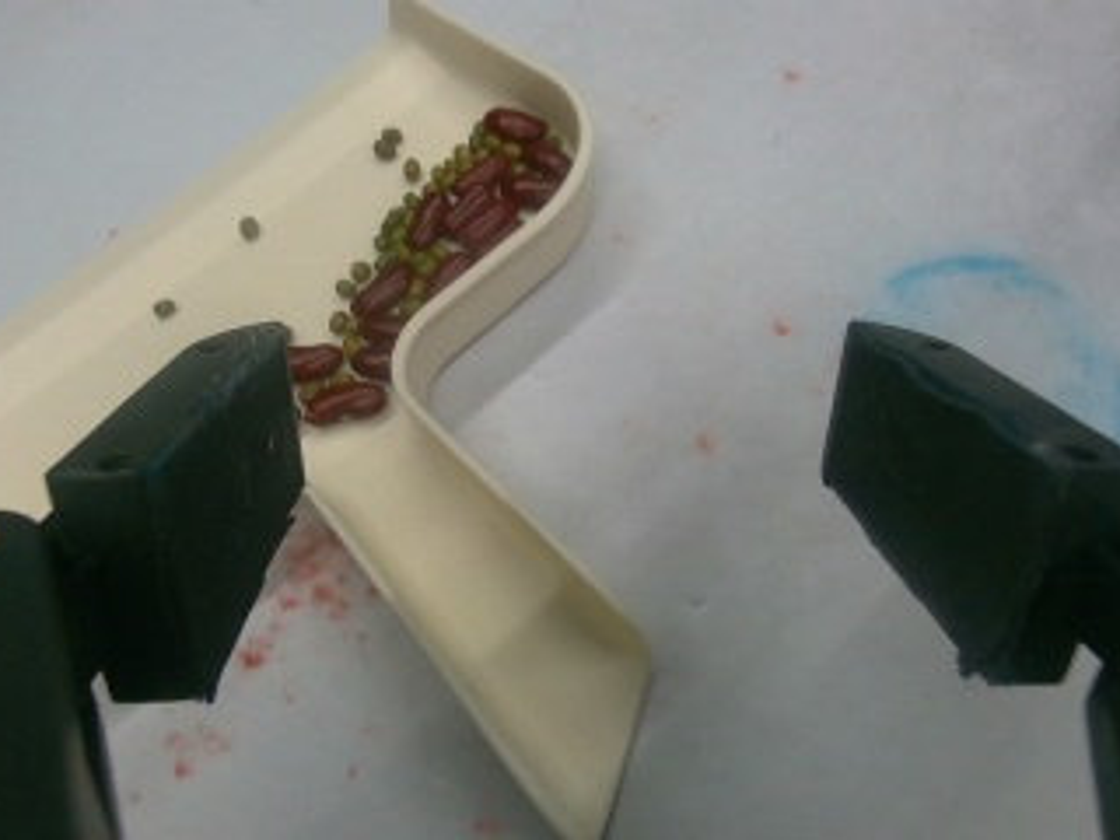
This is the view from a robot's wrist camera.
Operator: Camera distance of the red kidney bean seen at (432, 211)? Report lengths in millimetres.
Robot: 176
